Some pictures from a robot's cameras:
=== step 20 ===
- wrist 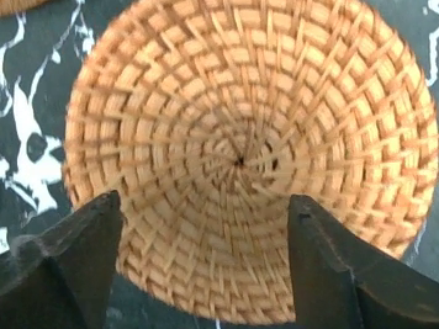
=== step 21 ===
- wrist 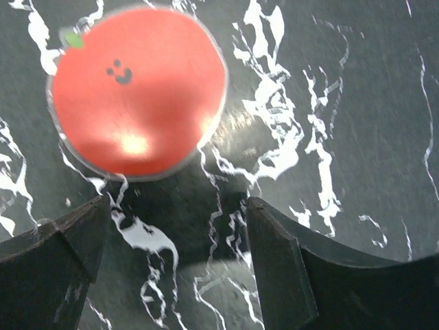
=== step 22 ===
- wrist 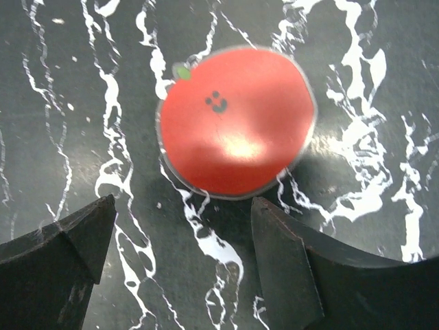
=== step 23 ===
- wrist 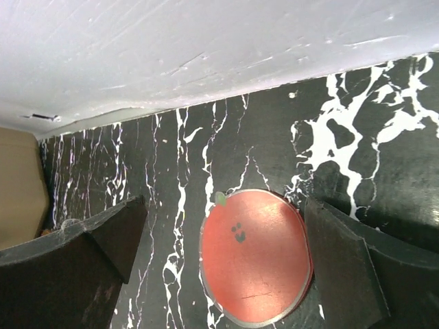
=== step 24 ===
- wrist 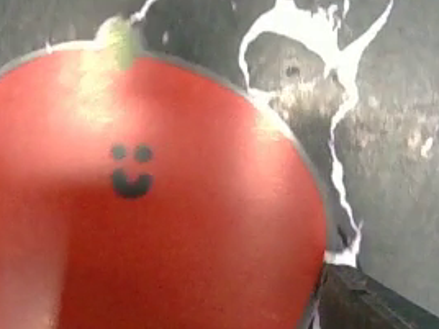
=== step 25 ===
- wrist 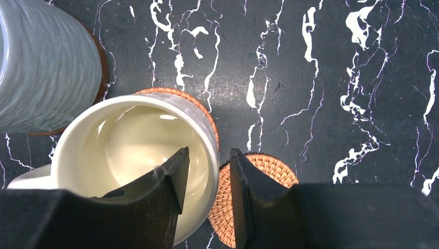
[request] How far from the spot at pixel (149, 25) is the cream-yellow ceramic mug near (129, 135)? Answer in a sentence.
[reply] The vector from the cream-yellow ceramic mug near (129, 135) to the spot at pixel (149, 25) has a length of 10.1 cm.
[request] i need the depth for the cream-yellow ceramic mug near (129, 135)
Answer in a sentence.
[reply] The z-distance from the camera to the cream-yellow ceramic mug near (129, 135) is 19.3 cm.
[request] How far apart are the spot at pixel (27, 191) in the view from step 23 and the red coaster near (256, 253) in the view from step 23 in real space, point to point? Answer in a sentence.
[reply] The 3D distance between the spot at pixel (27, 191) in the view from step 23 and the red coaster near (256, 253) in the view from step 23 comes to 45.0 cm.
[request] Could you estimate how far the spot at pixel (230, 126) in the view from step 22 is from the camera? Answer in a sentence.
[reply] The spot at pixel (230, 126) in the view from step 22 is at a depth of 16.7 cm.
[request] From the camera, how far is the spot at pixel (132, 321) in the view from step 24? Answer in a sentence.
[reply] The depth of the spot at pixel (132, 321) in the view from step 24 is 14.8 cm.
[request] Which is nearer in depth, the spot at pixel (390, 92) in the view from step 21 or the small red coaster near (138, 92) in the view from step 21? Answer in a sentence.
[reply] Between the spot at pixel (390, 92) in the view from step 21 and the small red coaster near (138, 92) in the view from step 21, the one more in the foreground is the small red coaster near (138, 92) in the view from step 21.
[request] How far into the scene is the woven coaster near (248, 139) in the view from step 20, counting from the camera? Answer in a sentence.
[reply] From where the picture was taken, the woven coaster near (248, 139) in the view from step 20 is about 15.0 cm away.
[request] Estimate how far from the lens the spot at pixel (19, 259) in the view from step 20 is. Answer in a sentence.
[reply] Measured from the camera, the spot at pixel (19, 259) in the view from step 20 is 9.7 cm away.
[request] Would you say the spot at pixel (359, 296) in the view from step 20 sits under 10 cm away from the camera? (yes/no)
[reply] Yes
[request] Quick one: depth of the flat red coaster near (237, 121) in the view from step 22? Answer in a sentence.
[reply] Seen from the camera, the flat red coaster near (237, 121) in the view from step 22 lies at a depth of 16.6 cm.
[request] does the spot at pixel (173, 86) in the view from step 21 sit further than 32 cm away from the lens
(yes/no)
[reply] No
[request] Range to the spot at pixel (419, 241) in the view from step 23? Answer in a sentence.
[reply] Judging by eye, the spot at pixel (419, 241) in the view from step 23 is 11.3 cm from the camera.
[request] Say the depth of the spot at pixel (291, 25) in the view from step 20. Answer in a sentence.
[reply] The spot at pixel (291, 25) in the view from step 20 lies at roughly 13.8 cm from the camera.
